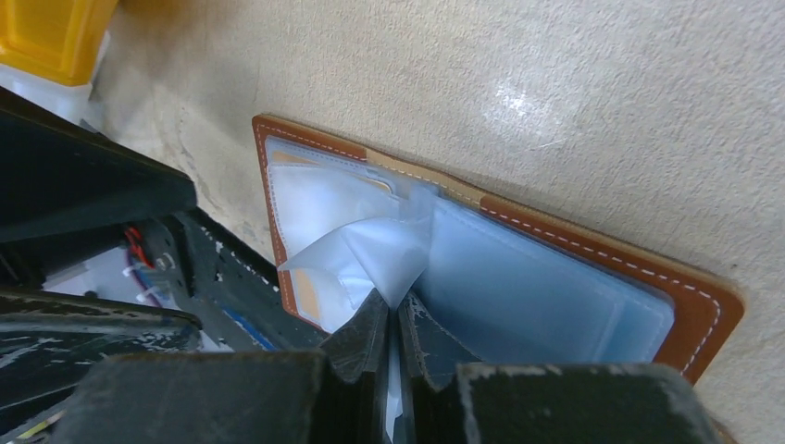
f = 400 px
Q: Quick one: is the card holder at column 546, row 293 leftward of the tool tip? Answer yes or no.
A: no
